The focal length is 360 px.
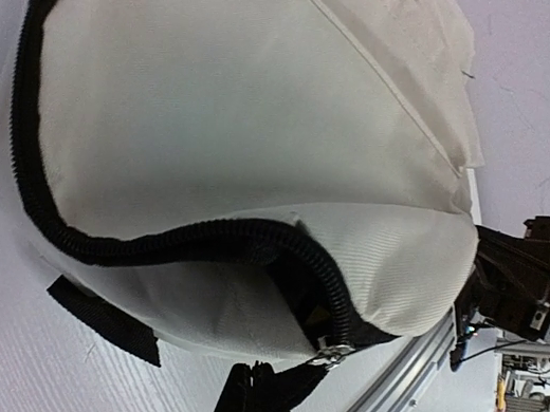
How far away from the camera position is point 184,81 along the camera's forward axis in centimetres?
19.1

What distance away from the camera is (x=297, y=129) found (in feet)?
0.720

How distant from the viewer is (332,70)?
23.3cm

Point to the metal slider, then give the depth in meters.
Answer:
(333, 353), 0.107 meters

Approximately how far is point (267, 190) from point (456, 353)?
1.837ft

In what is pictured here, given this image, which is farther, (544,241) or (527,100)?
(527,100)

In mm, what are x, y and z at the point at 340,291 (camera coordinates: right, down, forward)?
(19, 25, 104)

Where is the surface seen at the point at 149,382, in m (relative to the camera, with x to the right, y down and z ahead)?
(-0.087, 0.127, 0.225)

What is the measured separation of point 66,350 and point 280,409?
18.6 cm

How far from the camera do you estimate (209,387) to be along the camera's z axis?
256 mm

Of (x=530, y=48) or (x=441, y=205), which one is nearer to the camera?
(x=441, y=205)

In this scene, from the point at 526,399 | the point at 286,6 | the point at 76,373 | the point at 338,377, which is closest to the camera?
the point at 76,373

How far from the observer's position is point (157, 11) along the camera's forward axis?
0.579 feet

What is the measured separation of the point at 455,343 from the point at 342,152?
1.703 feet

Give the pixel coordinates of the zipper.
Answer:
(139, 246)

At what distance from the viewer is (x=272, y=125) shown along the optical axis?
0.701ft

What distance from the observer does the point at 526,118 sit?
603 mm

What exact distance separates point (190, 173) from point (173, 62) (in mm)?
65

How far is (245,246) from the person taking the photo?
0.101m
